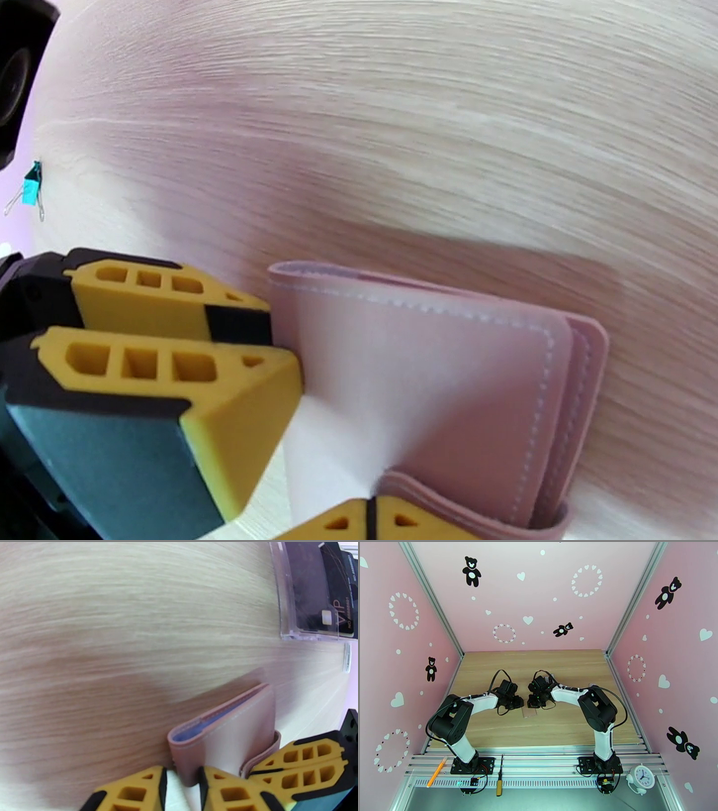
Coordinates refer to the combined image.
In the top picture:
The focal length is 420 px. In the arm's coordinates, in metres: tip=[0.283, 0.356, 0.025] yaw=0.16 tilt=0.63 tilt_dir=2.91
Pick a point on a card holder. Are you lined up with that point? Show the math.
Card holder: pixel (432, 394)
Spot straight below the gripper: (417, 472)
Gap right in the picture: about 0.010 m
Gap up in the picture: about 0.033 m
Picture right, in the arm's axes = (cos(yaw), sin(yaw)) = (cos(0.16), sin(0.16)) = (0.987, 0.159)
Picture up, in the arm's axes = (-sin(yaw), cos(yaw)) = (-0.159, 0.987)
Move = gap right * picture right + gap up * picture up = 0.010 * (0.987, 0.159) + 0.033 * (-0.159, 0.987) = (0.005, 0.034) m
Goal = tip + move = (0.283, 0.356) + (0.005, 0.034) = (0.288, 0.390) m
Length of the move = sqrt(0.005^2 + 0.034^2) = 0.034 m
Lined up (within 0.02 m)? 0.034 >= 0.02, so no
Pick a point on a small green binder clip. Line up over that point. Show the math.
Small green binder clip: pixel (30, 191)
Spot straight below the gripper: (417, 472)
Gap right in the picture: about -0.423 m
Gap up in the picture: about 0.114 m
Picture right, in the arm's axes = (cos(yaw), sin(yaw)) = (cos(0.16), sin(0.16)) = (0.987, 0.159)
Picture up, in the arm's axes = (-sin(yaw), cos(yaw)) = (-0.159, 0.987)
Move = gap right * picture right + gap up * picture up = -0.423 * (0.987, 0.159) + 0.114 * (-0.159, 0.987) = (-0.436, 0.045) m
Goal = tip + move = (0.283, 0.356) + (-0.436, 0.045) = (-0.153, 0.401) m
Length of the move = sqrt((-0.436)^2 + 0.045^2) = 0.438 m
Already lined up (within 0.02 m)? 0.438 >= 0.02, so no
